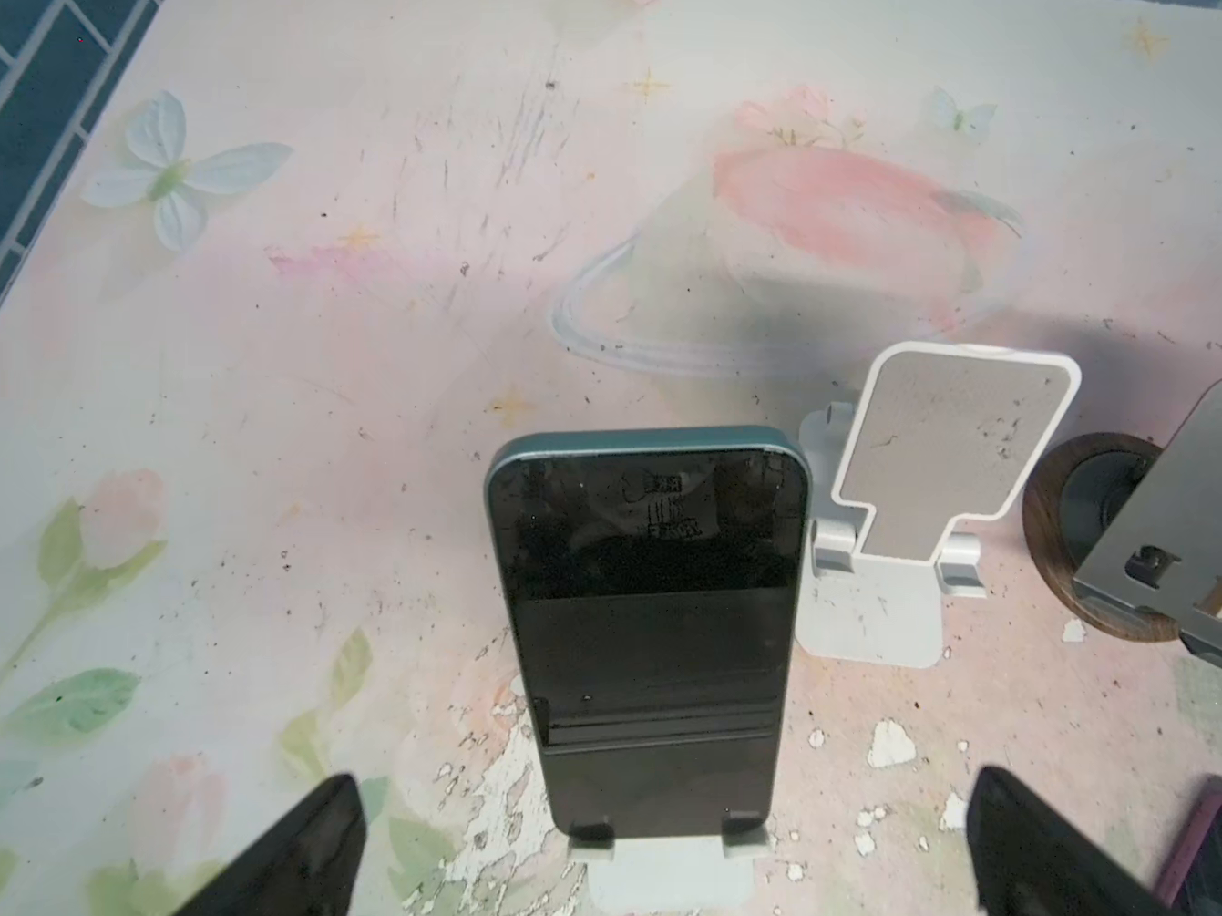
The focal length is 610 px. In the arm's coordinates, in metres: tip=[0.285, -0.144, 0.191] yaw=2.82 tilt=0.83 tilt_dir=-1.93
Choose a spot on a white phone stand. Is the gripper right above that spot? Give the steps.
White phone stand: at (666, 873)
Where the gripper would land: (652, 735)
Gap right in the image: about 0.008 m
Gap up in the image: about -0.053 m
Image right, in the arm's axes = (cos(yaw), sin(yaw)) = (cos(2.82), sin(2.82)) = (-0.949, 0.316)
Image up, in the arm's axes = (-sin(yaw), cos(yaw)) = (-0.316, -0.949)
Move = gap right * image right + gap up * image up = 0.008 * (-0.949, 0.316) + (-0.053) * (-0.316, -0.949) = (0.009, 0.053) m
Target = tip + move = (0.285, -0.144) + (0.009, 0.053) = (0.294, -0.091) m
Length of the move = sqrt(0.009^2 + 0.053^2) = 0.054 m
Lined up (within 0.02 m)? 0.054 >= 0.02, so no
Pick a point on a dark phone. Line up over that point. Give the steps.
Dark phone: at (646, 631)
Where the gripper would land: (652, 735)
Gap right in the image: about -0.003 m
Gap up in the image: about 0.023 m
Image right, in the arm's axes = (cos(yaw), sin(yaw)) = (cos(2.82), sin(2.82)) = (-0.949, 0.316)
Image up, in the arm's axes = (-sin(yaw), cos(yaw)) = (-0.316, -0.949)
Move = gap right * image right + gap up * image up = -0.003 * (-0.949, 0.316) + 0.023 * (-0.316, -0.949) = (-0.004, -0.023) m
Target = tip + move = (0.285, -0.144) + (-0.004, -0.023) = (0.281, -0.167) m
Length of the move = sqrt((-0.004)^2 + (-0.023)^2) = 0.023 m
Lined up already (within 0.02 m)? 0.023 >= 0.02, so no
